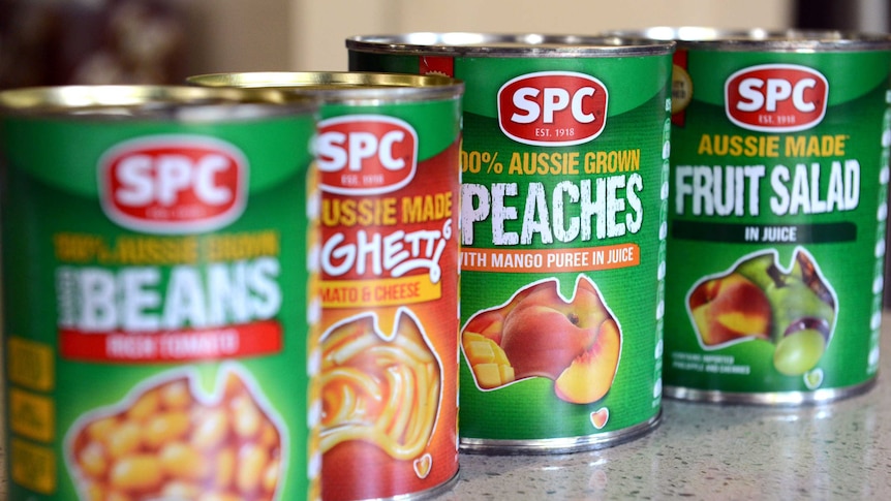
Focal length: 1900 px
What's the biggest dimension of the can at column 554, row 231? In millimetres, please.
About 120 millimeters
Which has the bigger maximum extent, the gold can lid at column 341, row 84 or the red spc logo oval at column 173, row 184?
The gold can lid
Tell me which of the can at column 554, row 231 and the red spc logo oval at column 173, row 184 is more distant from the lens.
The can
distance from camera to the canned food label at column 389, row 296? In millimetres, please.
About 500 millimeters
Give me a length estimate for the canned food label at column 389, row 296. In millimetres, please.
About 104 millimeters
